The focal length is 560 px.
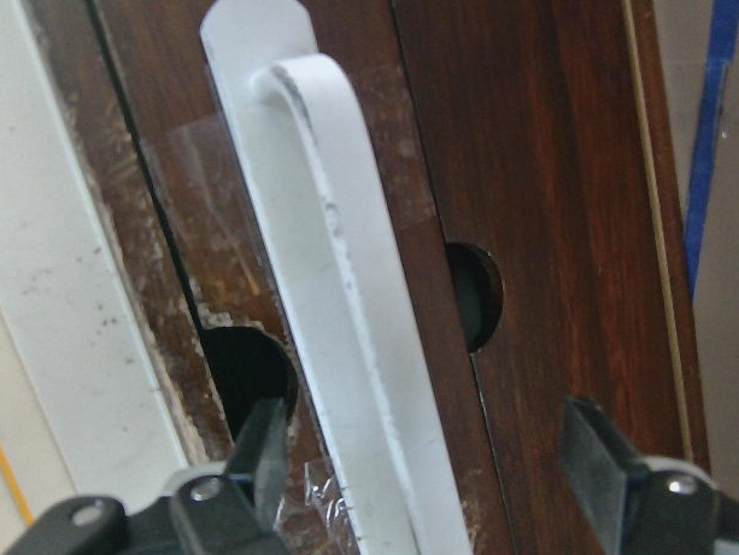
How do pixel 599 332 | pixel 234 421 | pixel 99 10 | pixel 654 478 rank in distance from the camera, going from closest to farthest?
1. pixel 654 478
2. pixel 99 10
3. pixel 234 421
4. pixel 599 332

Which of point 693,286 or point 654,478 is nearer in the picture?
point 654,478

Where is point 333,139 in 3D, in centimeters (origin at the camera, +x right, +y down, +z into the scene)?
(-0.8, -3.0, 12.3)

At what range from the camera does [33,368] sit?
0.455ft

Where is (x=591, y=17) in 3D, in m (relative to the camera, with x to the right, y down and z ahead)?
(0.078, -0.092, 0.197)

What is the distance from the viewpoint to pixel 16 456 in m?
0.140

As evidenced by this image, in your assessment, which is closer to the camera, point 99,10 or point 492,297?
point 99,10

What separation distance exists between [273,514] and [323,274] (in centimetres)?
6.1

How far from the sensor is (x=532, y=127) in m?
0.192

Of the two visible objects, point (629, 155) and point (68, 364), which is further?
point (629, 155)

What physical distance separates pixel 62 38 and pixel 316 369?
0.103 metres

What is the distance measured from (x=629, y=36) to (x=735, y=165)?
61mm

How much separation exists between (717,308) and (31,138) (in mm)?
243

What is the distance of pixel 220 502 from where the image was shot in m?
0.099

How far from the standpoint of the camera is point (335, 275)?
0.507 feet

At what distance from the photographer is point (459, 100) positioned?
17.9cm

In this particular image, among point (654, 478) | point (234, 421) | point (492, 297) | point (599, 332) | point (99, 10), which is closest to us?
point (654, 478)

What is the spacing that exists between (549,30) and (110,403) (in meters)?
0.178

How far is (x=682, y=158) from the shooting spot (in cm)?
21.6

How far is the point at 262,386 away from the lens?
159 millimetres

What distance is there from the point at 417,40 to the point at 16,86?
0.353 feet

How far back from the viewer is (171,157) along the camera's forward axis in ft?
0.467

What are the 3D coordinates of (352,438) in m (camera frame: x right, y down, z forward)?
(-0.005, 0.046, 0.164)
